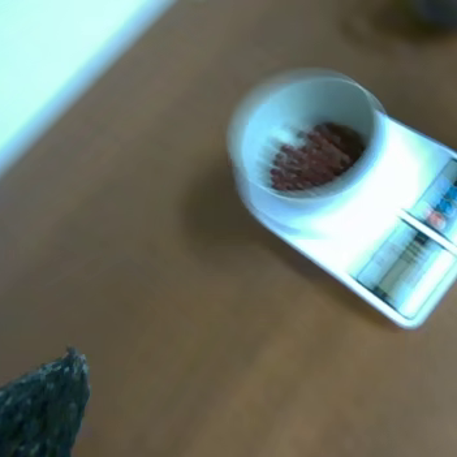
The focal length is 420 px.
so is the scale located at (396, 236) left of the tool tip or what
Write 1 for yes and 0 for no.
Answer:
0
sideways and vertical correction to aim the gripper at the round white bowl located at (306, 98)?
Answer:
Right by 1.4 centimetres, up by 1.6 centimetres
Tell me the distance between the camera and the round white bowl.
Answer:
~37.7 centimetres
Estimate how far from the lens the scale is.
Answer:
~35.6 centimetres
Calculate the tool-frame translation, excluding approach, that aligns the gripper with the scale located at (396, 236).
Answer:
Right by 8.9 centimetres, down by 8.5 centimetres
